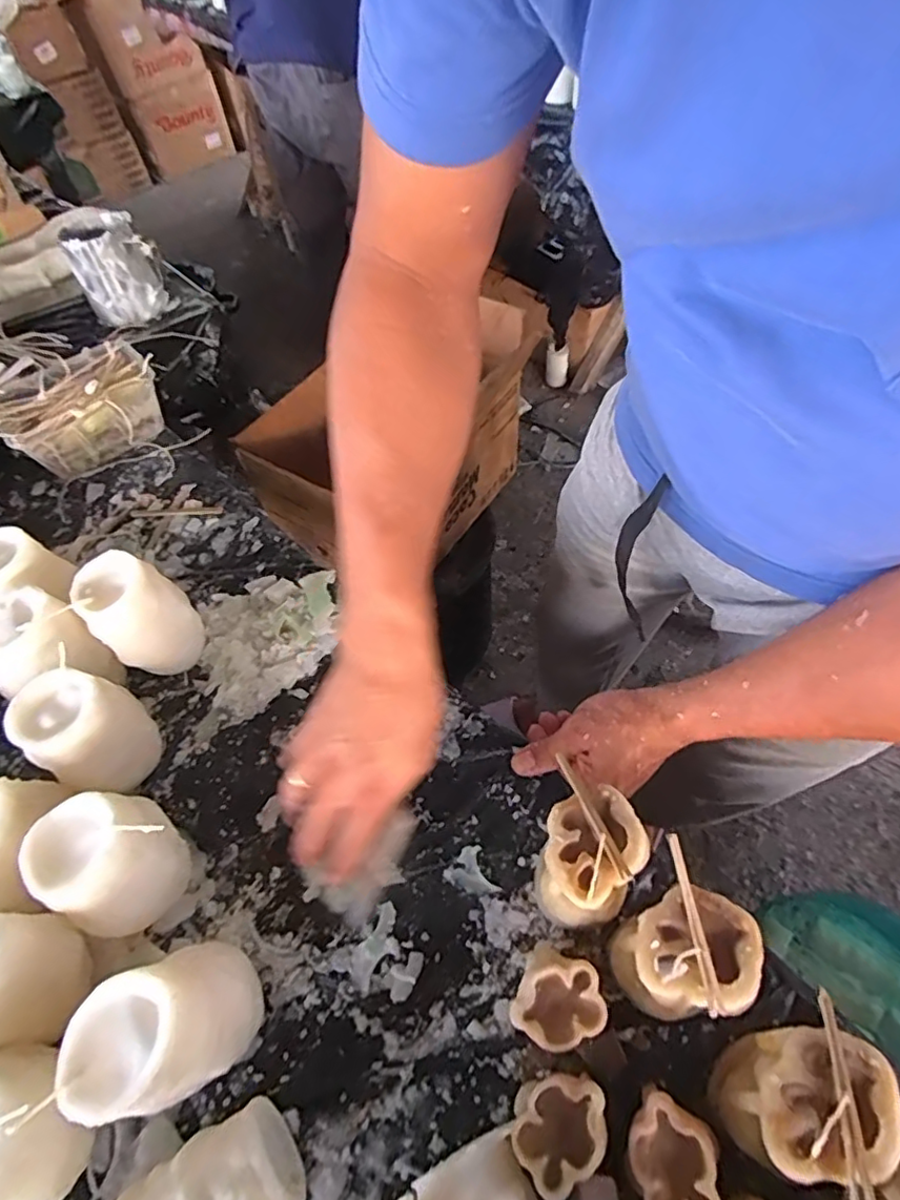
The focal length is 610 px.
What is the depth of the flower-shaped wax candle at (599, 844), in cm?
39.8
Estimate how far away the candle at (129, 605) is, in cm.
52.8
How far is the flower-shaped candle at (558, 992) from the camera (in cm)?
37.1
